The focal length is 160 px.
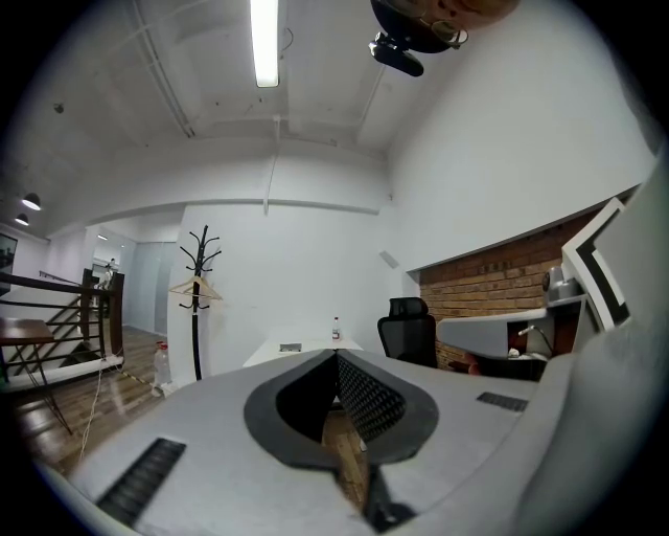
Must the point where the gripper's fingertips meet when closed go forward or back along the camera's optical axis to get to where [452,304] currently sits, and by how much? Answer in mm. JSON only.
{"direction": "forward", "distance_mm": 968}

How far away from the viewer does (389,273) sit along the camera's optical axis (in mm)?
1677

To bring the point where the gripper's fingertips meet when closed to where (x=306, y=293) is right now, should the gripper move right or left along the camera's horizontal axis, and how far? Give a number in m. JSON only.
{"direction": "left", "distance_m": 0.279}

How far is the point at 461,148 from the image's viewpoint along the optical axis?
0.795m

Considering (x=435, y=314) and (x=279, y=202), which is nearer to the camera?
(x=435, y=314)

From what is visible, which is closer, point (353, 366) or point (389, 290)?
point (353, 366)

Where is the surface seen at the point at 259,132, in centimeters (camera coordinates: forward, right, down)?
(173.6, -107.9, -193.7)

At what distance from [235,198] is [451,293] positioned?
2.306 meters

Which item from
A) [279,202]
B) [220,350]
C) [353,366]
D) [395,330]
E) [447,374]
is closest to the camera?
[447,374]

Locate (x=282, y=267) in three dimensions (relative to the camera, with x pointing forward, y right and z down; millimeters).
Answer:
(1515, -514, 6)

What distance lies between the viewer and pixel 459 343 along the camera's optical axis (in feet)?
0.347

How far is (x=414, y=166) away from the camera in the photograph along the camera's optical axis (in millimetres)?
1365

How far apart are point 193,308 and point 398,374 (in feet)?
5.348

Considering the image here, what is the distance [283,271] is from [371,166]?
1752 mm

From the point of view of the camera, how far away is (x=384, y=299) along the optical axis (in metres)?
1.603

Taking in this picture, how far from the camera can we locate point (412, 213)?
56.08 inches

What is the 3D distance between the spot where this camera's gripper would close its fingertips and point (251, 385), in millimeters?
70

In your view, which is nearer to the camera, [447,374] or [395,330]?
[447,374]

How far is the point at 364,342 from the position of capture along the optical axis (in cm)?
147.2

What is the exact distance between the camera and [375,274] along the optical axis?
1.649m

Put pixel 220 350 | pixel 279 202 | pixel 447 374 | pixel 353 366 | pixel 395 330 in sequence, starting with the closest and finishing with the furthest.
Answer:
pixel 447 374 < pixel 353 366 < pixel 395 330 < pixel 220 350 < pixel 279 202

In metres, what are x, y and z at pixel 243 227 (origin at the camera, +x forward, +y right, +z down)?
(1.530, -0.984, -0.421)

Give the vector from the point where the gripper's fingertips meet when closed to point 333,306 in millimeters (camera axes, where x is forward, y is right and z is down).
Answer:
(1402, -16, 331)

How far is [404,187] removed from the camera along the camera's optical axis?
155.7 cm

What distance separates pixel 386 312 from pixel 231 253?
172.1 centimetres

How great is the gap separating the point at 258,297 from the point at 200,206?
1.356m

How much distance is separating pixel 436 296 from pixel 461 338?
142.3 centimetres
